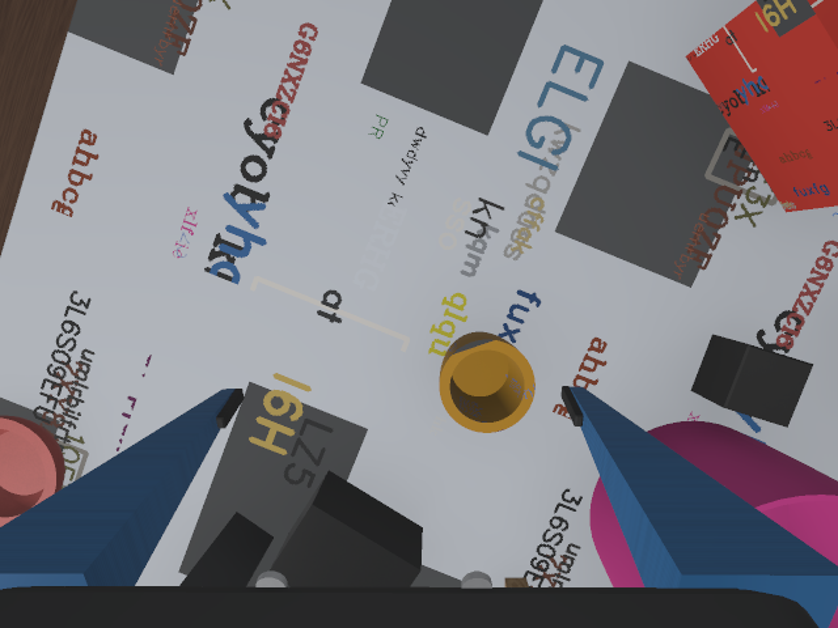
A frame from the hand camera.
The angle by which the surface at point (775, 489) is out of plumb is 0°.
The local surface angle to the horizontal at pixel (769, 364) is 0°.
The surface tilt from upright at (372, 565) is 90°.
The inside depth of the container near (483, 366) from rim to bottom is 0.030 m.
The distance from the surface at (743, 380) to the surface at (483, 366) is 0.100 m.
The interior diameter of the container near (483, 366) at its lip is 0.028 m.
